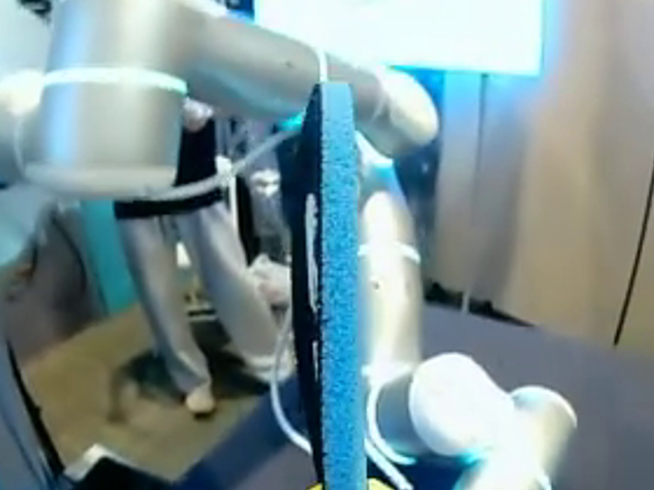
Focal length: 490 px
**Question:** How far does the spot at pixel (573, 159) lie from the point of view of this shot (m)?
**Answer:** About 1.723 metres.

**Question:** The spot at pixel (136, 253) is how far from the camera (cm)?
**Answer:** About 153.5 centimetres.

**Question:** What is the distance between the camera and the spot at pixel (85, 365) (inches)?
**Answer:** About 81.7 inches.

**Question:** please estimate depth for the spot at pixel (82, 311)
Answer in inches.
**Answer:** About 93.0 inches.

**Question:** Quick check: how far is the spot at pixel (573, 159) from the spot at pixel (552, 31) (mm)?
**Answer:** About 515 millimetres.

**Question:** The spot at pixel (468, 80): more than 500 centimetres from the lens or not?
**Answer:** No.

